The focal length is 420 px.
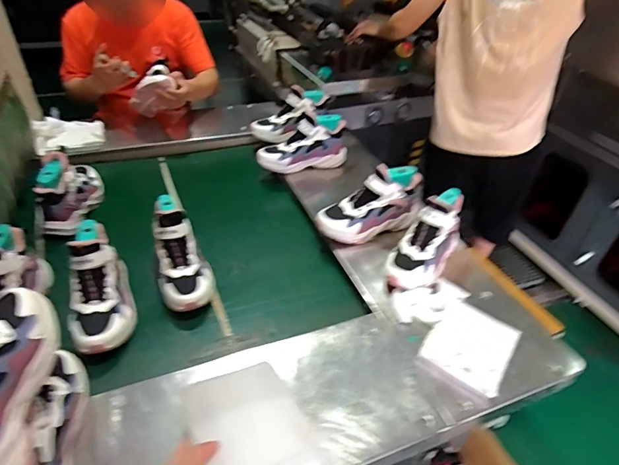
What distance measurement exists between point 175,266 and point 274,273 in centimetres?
21.8

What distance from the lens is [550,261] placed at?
1769 mm

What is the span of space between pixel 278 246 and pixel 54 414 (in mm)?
572

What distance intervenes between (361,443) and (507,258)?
56.52 inches

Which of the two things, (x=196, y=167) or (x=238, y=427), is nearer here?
(x=238, y=427)

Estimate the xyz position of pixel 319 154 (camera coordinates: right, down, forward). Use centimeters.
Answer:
(2.8, -21.5, 115.8)

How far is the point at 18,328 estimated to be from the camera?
0.460m

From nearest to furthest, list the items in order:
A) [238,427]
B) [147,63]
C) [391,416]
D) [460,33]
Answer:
[238,427] → [391,416] → [460,33] → [147,63]

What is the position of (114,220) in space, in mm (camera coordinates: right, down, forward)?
(-645, -40, 1382)

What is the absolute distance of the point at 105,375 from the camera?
0.687 metres

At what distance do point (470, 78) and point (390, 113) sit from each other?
627 mm

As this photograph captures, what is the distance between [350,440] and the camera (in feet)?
1.992

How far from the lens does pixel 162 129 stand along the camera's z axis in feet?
4.459

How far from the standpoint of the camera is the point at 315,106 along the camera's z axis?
4.131 feet

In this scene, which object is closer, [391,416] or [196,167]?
[391,416]

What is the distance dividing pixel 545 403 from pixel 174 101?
6.070ft

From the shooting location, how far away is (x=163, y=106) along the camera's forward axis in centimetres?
126.3

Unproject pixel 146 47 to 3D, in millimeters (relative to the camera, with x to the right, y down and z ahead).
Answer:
(-521, -591, 1337)

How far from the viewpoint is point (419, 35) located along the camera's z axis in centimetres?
154.8

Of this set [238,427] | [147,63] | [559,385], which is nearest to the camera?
[238,427]

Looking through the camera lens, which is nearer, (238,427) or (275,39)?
(238,427)

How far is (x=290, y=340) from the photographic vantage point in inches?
28.85

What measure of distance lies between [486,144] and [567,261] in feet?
2.589
